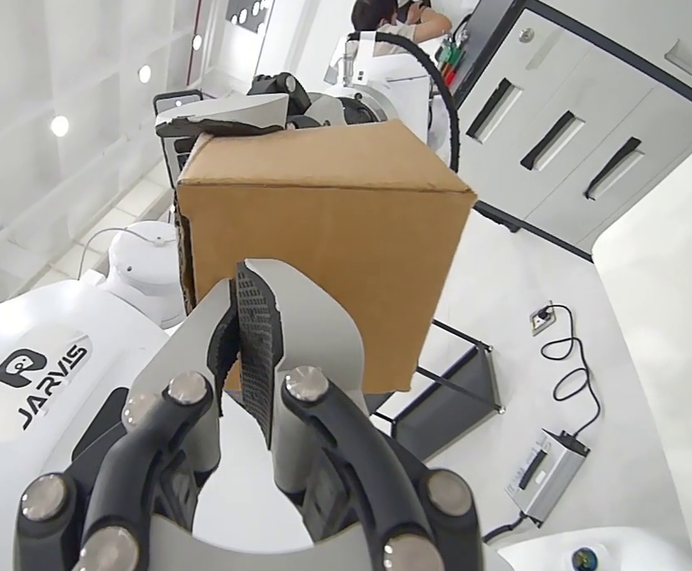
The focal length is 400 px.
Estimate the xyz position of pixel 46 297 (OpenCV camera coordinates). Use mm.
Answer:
(-277, 12, 327)

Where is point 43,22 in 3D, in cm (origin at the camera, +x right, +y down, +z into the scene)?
(-322.0, -285.9, 372.8)

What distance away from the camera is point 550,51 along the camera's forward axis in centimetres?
75.6

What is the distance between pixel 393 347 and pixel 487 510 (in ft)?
5.557

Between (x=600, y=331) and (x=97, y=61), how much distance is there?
5.876 metres

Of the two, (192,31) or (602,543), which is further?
(192,31)

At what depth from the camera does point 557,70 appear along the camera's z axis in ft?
2.545

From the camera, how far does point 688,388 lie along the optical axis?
42.0 centimetres

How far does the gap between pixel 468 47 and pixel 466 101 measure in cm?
16.9

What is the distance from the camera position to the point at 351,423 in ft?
0.254

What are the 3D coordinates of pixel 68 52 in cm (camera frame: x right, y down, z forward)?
(-321.3, -273.1, 412.0)

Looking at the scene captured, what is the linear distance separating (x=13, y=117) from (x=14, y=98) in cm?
20.0

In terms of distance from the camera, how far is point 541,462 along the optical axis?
4.525ft

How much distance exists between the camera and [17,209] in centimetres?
405.2

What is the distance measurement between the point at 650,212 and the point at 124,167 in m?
6.461

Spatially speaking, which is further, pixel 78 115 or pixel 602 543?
pixel 78 115

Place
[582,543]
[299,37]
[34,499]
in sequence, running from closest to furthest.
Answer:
[34,499]
[582,543]
[299,37]

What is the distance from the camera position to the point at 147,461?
65mm

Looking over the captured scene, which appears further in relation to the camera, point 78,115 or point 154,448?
point 78,115

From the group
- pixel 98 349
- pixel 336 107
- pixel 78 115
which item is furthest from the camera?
pixel 78 115

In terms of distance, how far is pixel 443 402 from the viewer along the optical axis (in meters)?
2.133

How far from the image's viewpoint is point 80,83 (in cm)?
437.5

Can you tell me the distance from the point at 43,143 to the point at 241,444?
544.9 cm
